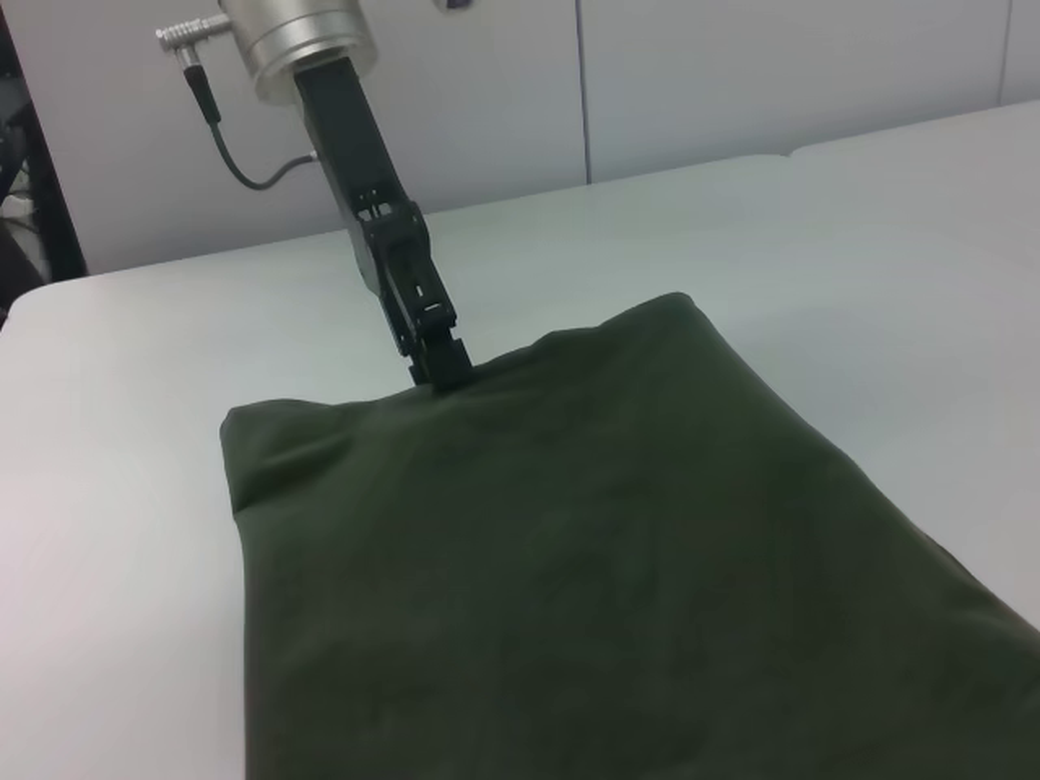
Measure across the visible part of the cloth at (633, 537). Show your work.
Physical size ~ 26.0 cm
Edges: (241, 537), (927, 537)
Size in the image = 927 - 241 = 686 px
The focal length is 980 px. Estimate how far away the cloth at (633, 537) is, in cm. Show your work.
Depth = focal length * physical size / size in the image = 980 * 26.0 / 686 = 37.1 cm
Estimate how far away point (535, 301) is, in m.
0.594
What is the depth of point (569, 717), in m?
0.298
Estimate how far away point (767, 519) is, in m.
0.375
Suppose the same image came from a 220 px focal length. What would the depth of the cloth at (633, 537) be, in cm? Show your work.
Depth = focal length * physical size / size in the image = 220 * 26.0 / 686 = 8.3 cm
